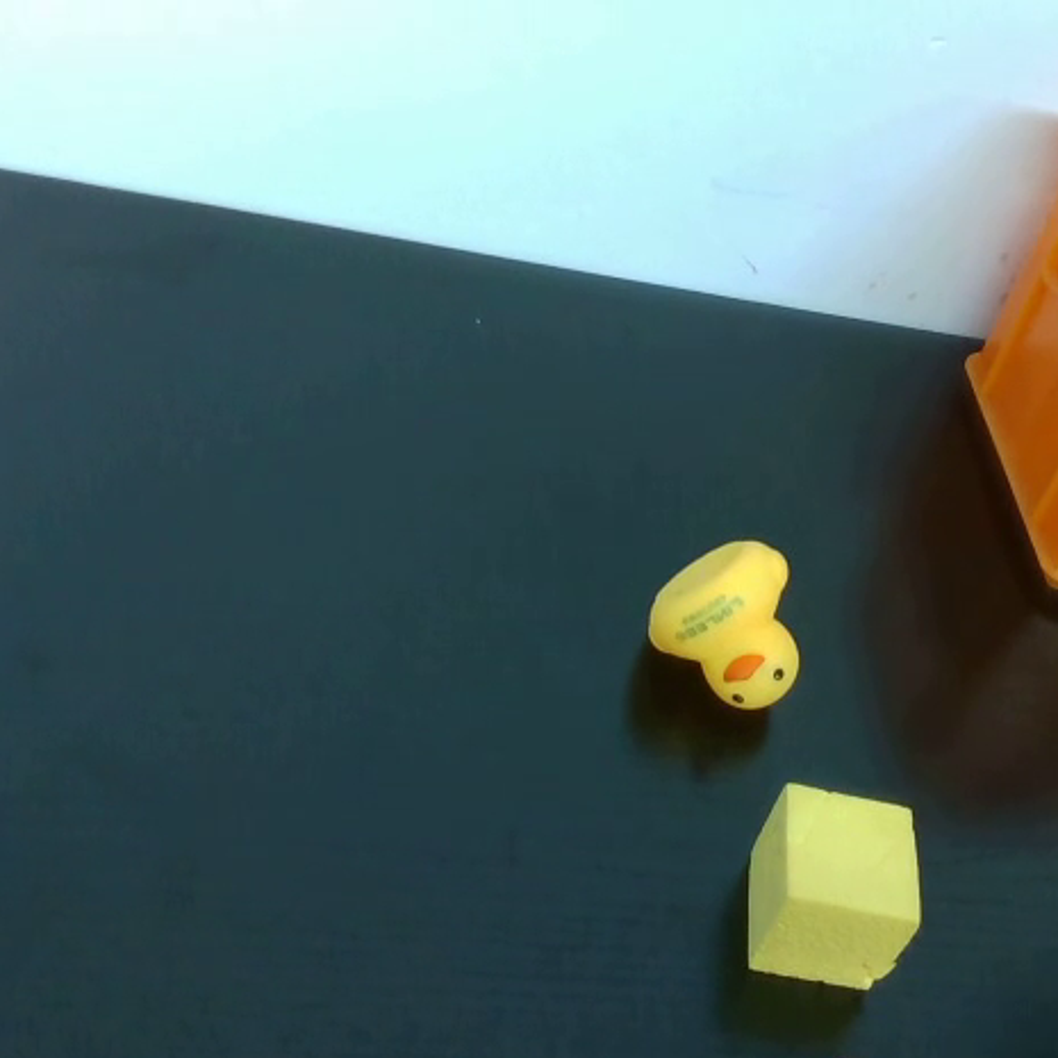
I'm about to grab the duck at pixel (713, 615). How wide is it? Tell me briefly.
My estimate is 4.8 cm.
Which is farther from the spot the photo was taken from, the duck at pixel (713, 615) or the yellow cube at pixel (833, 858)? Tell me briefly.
The duck is further away.
